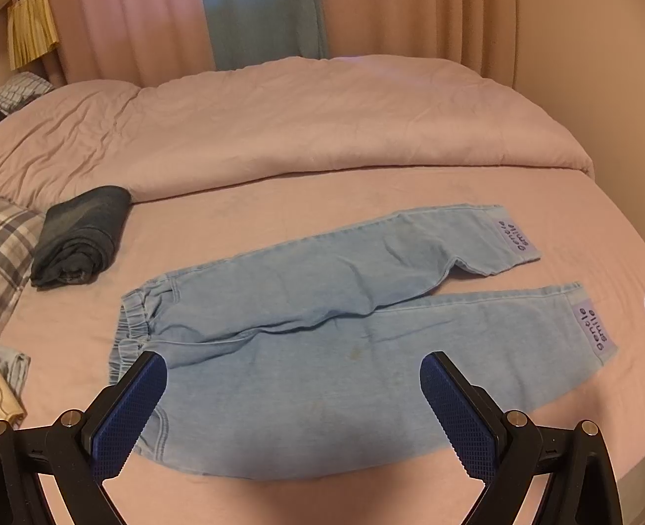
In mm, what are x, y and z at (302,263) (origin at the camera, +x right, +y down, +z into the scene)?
(-28, 2, 425)

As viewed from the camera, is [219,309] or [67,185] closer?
[219,309]

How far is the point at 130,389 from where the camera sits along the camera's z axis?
2.97 inches

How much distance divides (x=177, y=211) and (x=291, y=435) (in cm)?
47.1

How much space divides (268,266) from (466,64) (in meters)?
1.386

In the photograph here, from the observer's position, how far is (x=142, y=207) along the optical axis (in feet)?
1.903

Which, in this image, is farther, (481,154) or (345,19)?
(345,19)

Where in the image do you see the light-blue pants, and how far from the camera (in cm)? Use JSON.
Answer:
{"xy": [346, 362], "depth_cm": 33.1}

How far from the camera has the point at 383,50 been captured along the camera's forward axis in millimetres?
1061

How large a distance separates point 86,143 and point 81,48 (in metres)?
0.767

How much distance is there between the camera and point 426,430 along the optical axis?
26.9cm

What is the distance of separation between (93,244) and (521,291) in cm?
68.4

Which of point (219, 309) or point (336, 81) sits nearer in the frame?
point (219, 309)

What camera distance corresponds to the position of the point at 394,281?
0.380 m

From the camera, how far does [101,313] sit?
1.276 feet

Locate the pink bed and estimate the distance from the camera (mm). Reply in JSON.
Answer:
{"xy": [387, 191], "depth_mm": 551}

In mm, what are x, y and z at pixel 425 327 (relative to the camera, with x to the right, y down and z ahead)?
(125, 78, 352)

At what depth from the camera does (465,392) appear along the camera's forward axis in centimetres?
8.3

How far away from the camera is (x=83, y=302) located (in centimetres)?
40.4

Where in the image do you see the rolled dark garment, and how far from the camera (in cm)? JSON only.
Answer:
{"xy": [81, 238], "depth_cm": 40.7}
